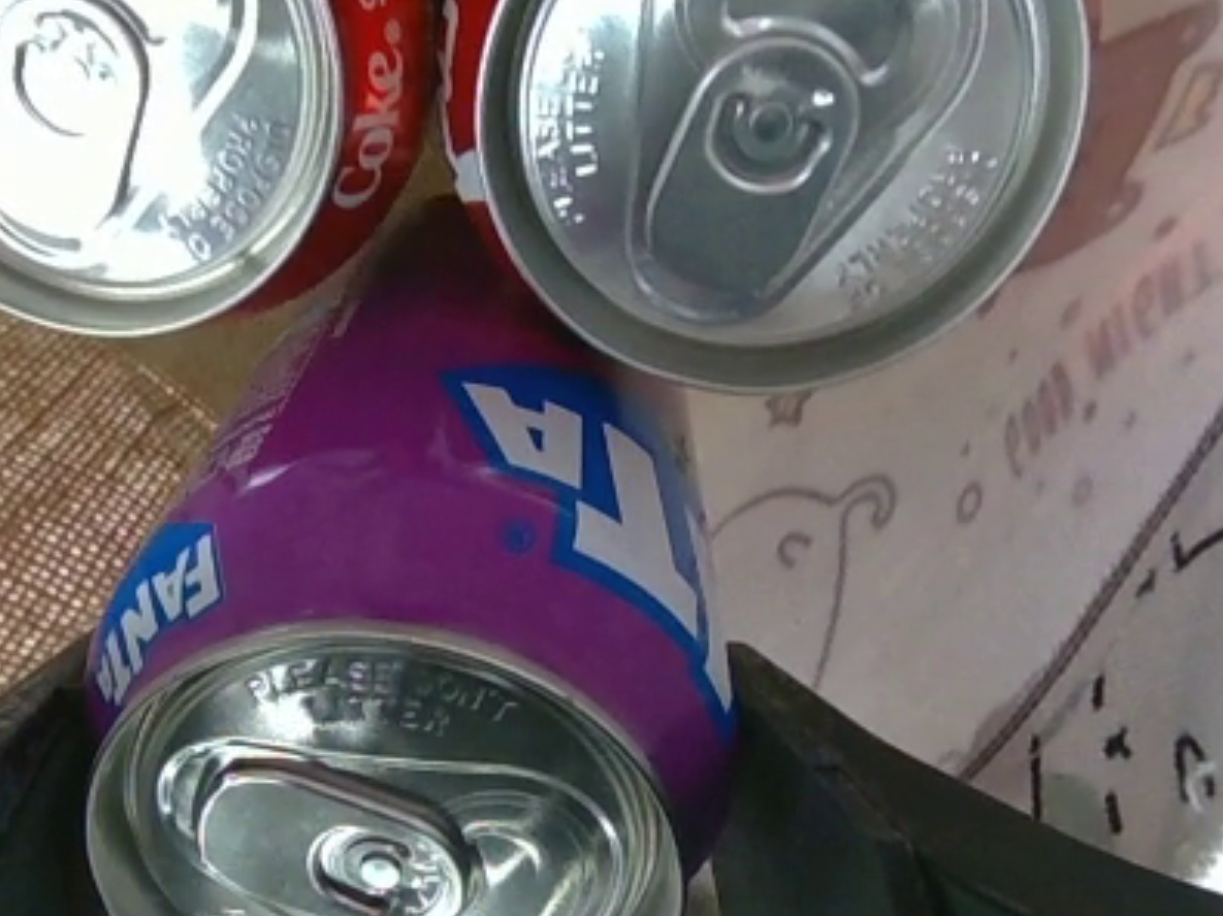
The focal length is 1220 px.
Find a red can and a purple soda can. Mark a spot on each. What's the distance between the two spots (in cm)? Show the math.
Red can: pixel (766, 17), depth ≈ 10.4 cm
Purple soda can: pixel (410, 666), depth ≈ 9.7 cm
Difference in the image plane ≈ 6.3 cm
Depth difference = 10.4 - 9.7 = 0.7 cm
Straight-line distance = √(difference in the image plane² + depth difference²) = √(6.3² + 0.7²) = 6.3 cm
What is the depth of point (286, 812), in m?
0.10
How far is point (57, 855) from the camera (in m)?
0.10
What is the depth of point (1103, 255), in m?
0.12
